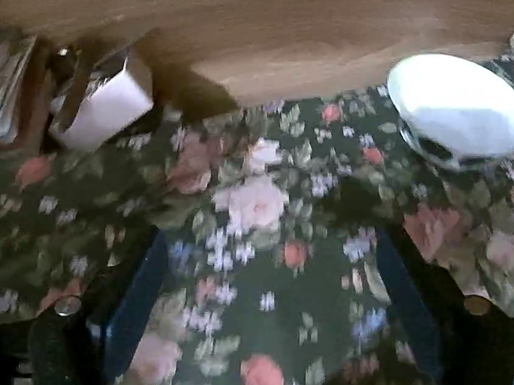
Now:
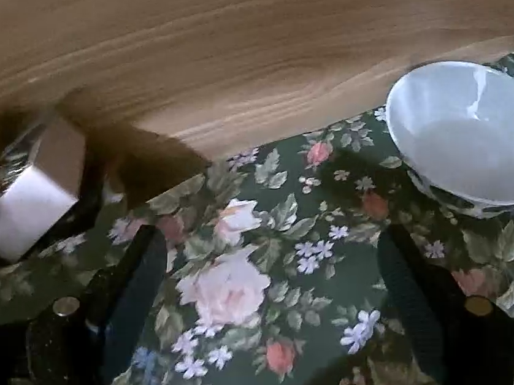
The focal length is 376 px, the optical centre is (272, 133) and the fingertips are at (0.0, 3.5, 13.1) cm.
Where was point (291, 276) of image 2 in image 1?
[306, 196]
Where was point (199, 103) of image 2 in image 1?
[242, 58]
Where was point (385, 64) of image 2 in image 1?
[388, 51]
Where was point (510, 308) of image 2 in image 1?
[480, 246]
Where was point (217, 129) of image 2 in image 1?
[254, 81]
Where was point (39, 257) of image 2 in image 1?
[115, 146]
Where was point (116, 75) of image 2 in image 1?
[185, 24]
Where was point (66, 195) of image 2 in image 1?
[145, 100]
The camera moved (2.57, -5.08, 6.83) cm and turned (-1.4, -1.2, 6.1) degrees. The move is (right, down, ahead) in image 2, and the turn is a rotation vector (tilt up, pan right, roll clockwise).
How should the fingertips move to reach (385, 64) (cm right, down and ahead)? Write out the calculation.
Same point in image 1: (388, 51)
Lens distortion: too large to triangulate
Depth ≈ 29.1 cm
Right of the camera ≈ 9.2 cm
Down from the camera ≈ -5.5 cm
From the fingertips = (right, down, depth) - fingertips = (9.2, -5.5, 29.1) - (0.0, 3.5, 13.1) = (9.2, -9.0, 16.0) cm
Between the fingers? no
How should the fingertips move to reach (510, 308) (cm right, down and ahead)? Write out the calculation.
Same point in image 1: (480, 246)
Lens distortion: too large to triangulate
Depth ≈ 19.0 cm
Right of the camera ≈ 15.6 cm
Down from the camera ≈ 11.5 cm
From the fingertips = (right, down, depth) - fingertips = (15.6, 11.5, 19.0) - (0.0, 3.5, 13.1) = (15.6, 8.0, 5.9) cm
Between the fingers? no
